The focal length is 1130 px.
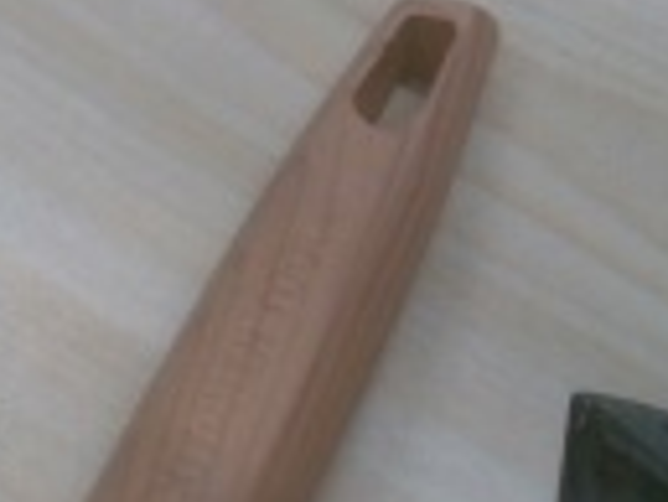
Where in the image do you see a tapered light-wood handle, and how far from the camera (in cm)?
(261, 380), 13.6 cm

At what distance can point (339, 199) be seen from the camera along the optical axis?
0.148 meters

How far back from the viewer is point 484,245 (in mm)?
164

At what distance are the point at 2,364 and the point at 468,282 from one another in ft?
0.214

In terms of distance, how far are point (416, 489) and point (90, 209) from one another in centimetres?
6.0

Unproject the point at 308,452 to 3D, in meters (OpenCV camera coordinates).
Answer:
(-0.003, 0.025, 0.136)

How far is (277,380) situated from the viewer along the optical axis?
0.136 metres

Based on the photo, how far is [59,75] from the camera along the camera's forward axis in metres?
0.171

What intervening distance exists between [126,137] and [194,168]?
11 millimetres

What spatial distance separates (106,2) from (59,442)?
7.2cm

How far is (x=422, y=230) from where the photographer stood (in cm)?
15.5

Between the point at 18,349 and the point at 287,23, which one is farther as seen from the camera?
the point at 287,23

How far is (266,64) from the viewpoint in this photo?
175 mm

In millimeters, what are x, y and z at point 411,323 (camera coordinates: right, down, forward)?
(10, 10, 157)

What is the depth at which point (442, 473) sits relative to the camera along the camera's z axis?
0.486ft

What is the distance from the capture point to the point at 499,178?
0.555 ft
